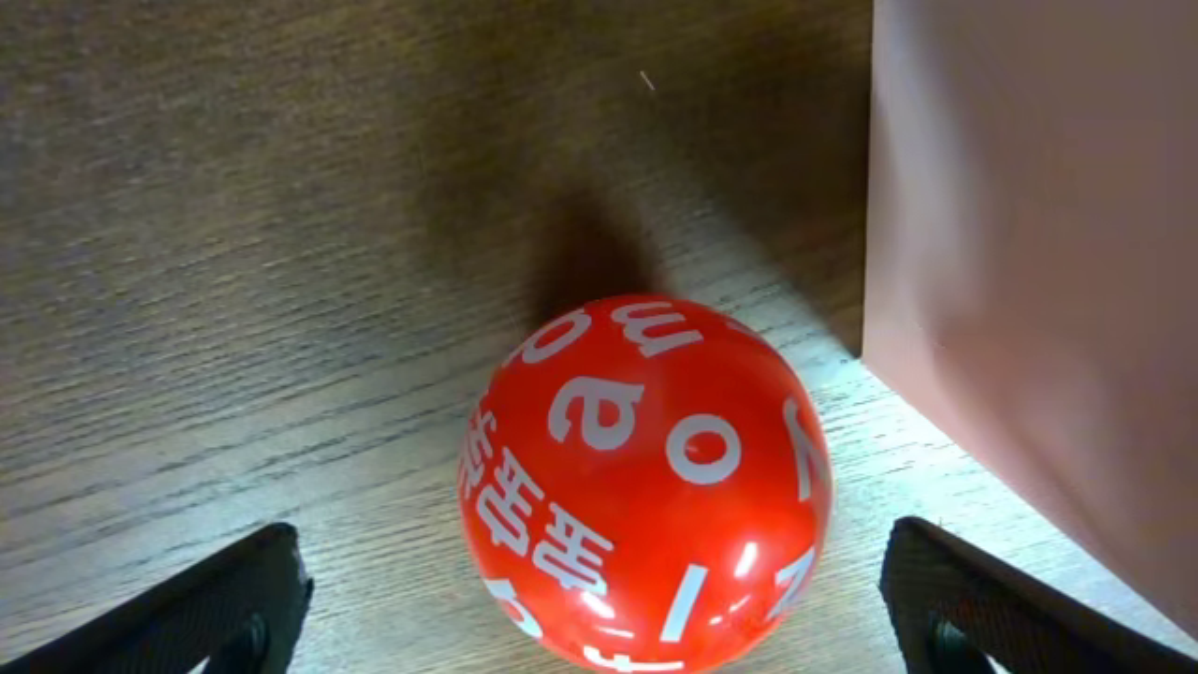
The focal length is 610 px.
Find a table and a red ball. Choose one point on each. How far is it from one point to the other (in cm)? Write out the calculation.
Table: pixel (227, 225), depth ≈ 11.7 cm
Red ball: pixel (646, 476), depth ≈ 7.9 cm
Gap across the image ≈ 8.8 cm
Depth gap = 11.7 - 7.9 = 3.8 cm
Total distance = sqrt(gap across the image^2 + depth gap^2) = sqrt(8.8^2 + 3.8^2) = 9.6 cm
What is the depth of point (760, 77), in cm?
11.9
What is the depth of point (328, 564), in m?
0.150
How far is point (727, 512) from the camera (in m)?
0.079
